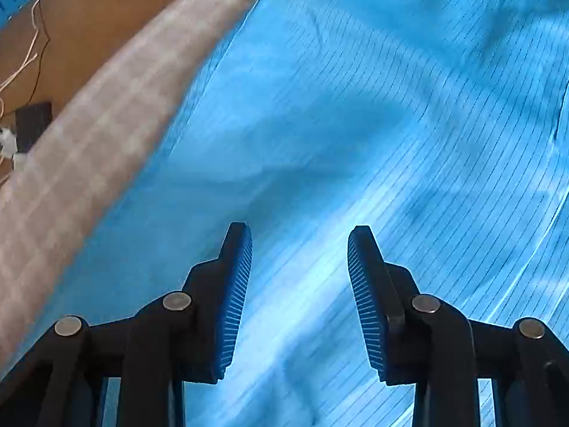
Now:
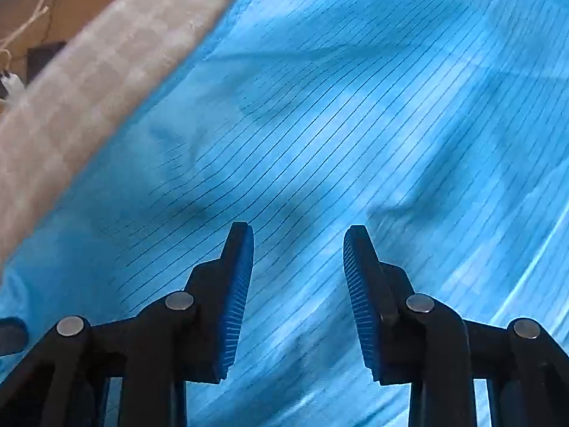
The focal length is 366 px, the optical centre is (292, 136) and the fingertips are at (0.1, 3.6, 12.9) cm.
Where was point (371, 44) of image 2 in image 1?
[298, 167]
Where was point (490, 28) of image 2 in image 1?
[425, 137]
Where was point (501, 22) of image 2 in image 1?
[437, 128]
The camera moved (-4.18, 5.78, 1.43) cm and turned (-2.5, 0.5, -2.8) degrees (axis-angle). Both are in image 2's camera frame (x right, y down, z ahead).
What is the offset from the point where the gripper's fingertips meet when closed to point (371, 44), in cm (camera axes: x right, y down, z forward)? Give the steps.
In image 1: (298, 167)
Lens distortion: small
Corrected for the turn = (298, 167) rotated by (2.5, -0.5, 2.8) degrees = (294, 151)
Shift in y = 151 - 44 = 107 px
Pixels from centre = 151 - 136 = 15 px
Depth = (focal length * move down - pixels from centre * move ahead) / shift = (366 * 5.78 - 15 * 1.43) / 107 = (2115.48 - 21.45) / 107 = 2094.03 / 107 = 19.6 cm
Right of the camera ~ 4.4 cm
Down from the camera ~ -5.1 cm
From the fingertips = (right, down, depth) - fingertips = (4.4, -5.1, 19.6) - (0.1, 3.6, 12.9) = (4.3, -8.7, 6.7) cm
Would the fingertips close on that exact spot? no
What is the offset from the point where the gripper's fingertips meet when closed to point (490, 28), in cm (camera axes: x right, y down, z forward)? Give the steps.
In image 1: (425, 137)
Lens distortion: too large to triangulate
Depth ~ 17.8 cm
Right of the camera ~ 11.2 cm
Down from the camera ~ -6.1 cm
From the fingertips = (right, down, depth) - fingertips = (11.2, -6.1, 17.8) - (0.1, 3.6, 12.9) = (11.1, -9.7, 4.9) cm
Would the fingertips close on that exact spot? no
